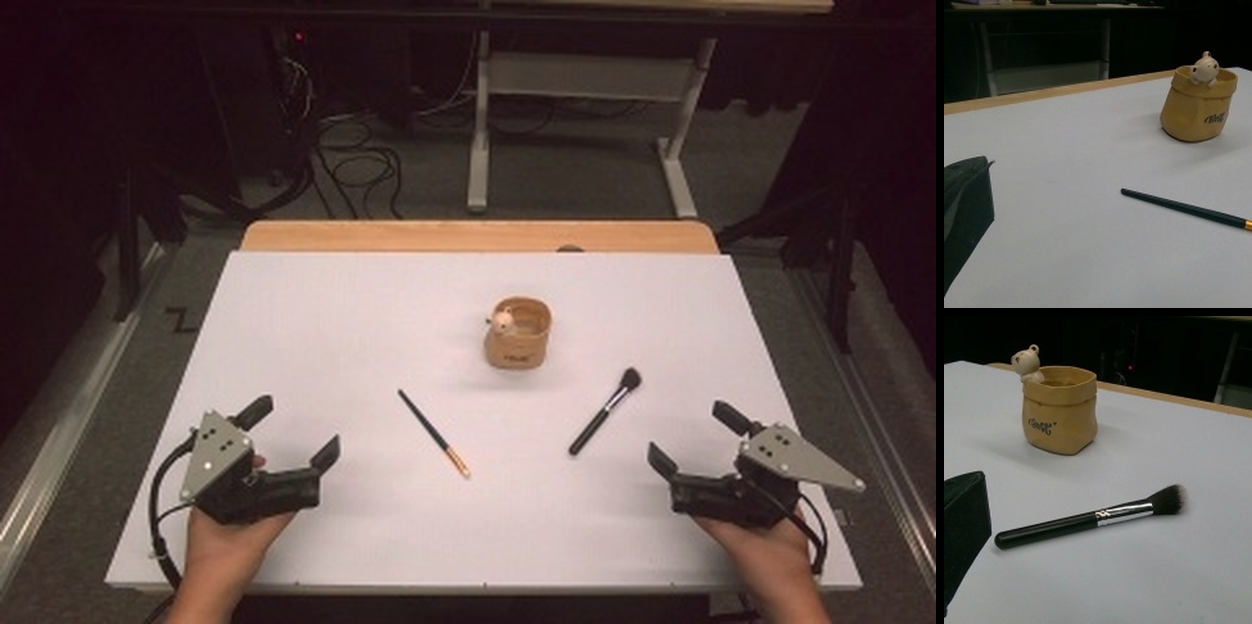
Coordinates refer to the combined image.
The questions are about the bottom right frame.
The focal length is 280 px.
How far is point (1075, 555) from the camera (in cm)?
19.4
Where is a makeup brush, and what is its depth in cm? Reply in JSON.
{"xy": [1085, 520], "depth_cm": 20.8}
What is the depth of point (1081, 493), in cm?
25.1
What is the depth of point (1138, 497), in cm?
24.6
